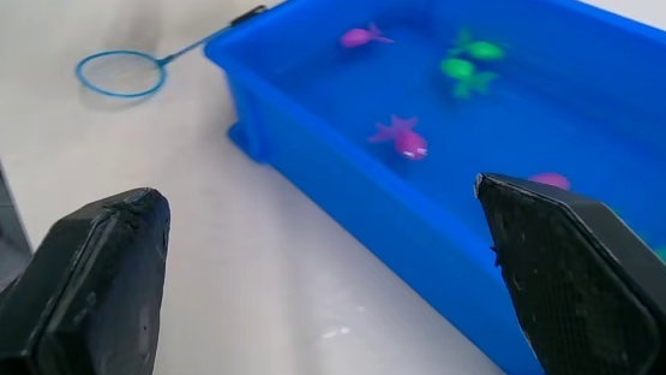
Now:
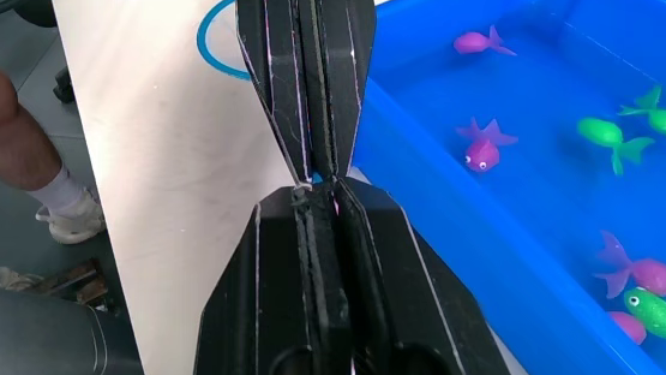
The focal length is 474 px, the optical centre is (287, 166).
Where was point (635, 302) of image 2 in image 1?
hidden
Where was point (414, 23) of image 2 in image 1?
[297, 26]
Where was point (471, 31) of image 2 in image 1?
[353, 28]
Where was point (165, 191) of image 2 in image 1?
hidden
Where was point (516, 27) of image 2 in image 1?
[393, 20]
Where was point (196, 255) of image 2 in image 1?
hidden
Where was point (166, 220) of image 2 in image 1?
hidden
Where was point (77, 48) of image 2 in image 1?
out of view
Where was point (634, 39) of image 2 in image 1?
[486, 14]
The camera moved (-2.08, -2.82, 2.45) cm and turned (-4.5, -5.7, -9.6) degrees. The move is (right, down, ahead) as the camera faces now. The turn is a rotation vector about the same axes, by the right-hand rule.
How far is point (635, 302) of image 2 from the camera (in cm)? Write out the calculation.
Match in image 1: hidden, so can't triangulate
Depth ≈ 22.0 cm
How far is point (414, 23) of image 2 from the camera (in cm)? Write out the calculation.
Match in image 1: (297, 26)
Lens distortion: small
With the camera's turn undone = (297, 26) rotated by (4.5, 5.7, 9.6) degrees = (372, -9)
Disparity in x = 372 - 414 = -42 px
Pixels from centre = 372 - 287 = 85 px
Depth = (focal length * move right - pixels from centre * move ahead) / disparity = (474 * (-2.08) - 85 * 2.45) / (-42) = (-985.92 - 208.25) / (-42) = -1194.17 / (-42) = 28.4 cm
